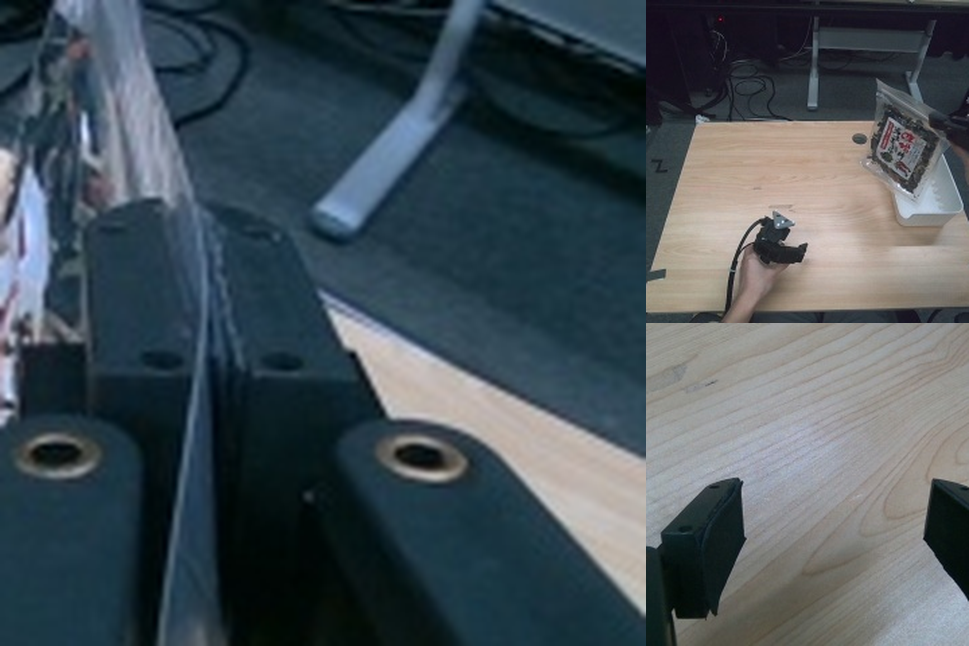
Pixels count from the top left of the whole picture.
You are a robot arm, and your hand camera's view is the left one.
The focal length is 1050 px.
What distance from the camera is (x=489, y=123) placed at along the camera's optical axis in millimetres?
1778

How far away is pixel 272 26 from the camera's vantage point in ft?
5.991

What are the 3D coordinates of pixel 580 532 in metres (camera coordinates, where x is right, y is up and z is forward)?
(0.109, -0.091, 0.506)

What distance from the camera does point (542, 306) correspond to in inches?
59.58

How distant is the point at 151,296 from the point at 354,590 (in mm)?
30

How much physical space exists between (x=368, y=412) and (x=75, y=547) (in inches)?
1.10

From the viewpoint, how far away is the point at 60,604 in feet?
0.190

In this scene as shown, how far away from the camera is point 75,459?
2.85 inches

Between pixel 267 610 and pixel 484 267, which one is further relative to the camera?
pixel 484 267

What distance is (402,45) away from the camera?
6.128ft

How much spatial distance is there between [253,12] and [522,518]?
1865 mm

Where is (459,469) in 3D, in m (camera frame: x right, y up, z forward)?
(0.009, -0.010, 0.076)

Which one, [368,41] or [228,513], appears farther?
[368,41]

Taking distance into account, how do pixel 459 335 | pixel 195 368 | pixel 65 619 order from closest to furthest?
pixel 65 619, pixel 195 368, pixel 459 335

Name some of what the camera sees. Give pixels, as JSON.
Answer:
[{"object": "plastic film", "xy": [113, 79]}]

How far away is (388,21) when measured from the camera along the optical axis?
74.97 inches

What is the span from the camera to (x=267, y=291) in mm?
93

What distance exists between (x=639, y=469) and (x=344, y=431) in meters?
0.482
